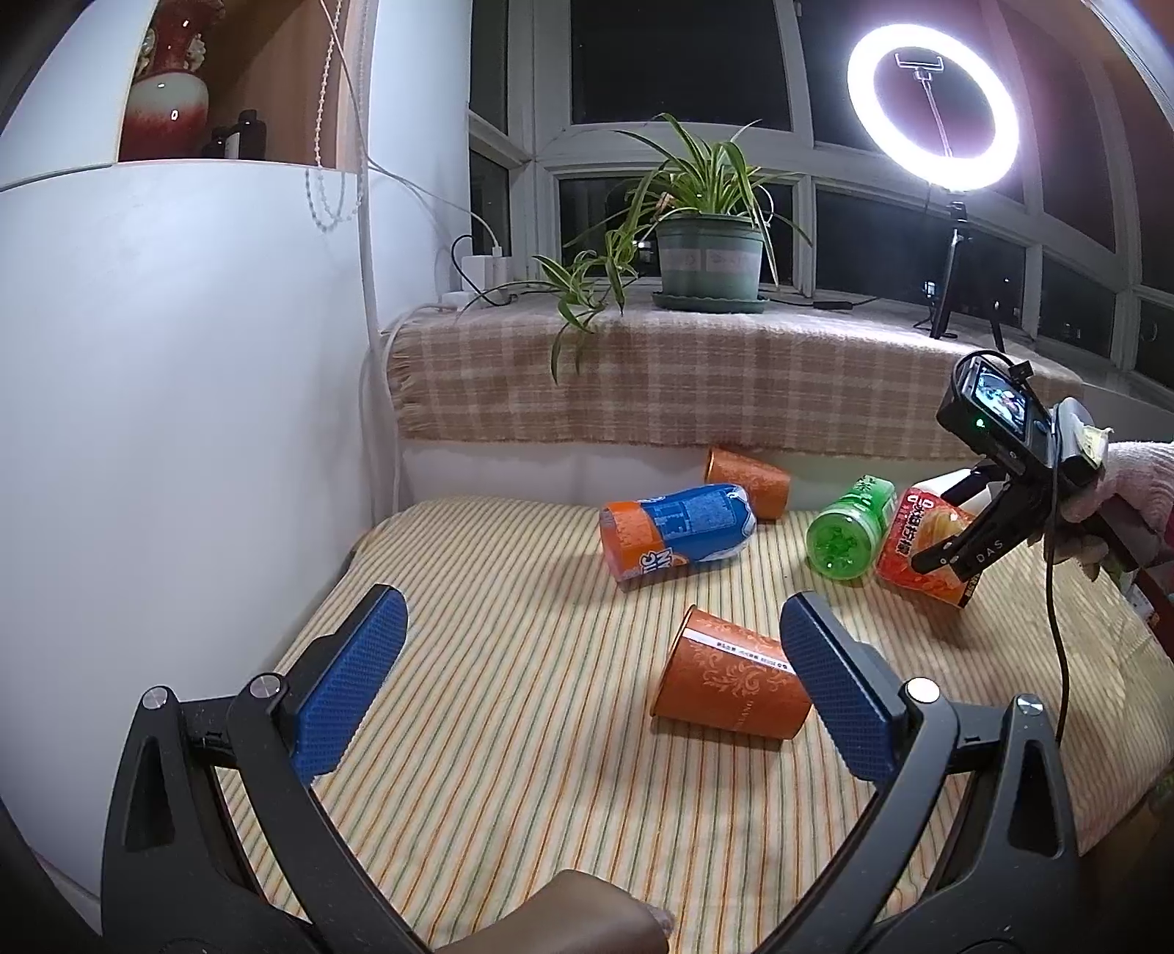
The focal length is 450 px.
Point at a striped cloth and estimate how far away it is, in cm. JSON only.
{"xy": [784, 379], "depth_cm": 41.2}
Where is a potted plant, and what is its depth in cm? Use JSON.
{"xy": [698, 200], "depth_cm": 43.9}
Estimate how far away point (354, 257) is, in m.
0.403
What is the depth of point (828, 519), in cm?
33.3
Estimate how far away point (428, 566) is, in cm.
38.4
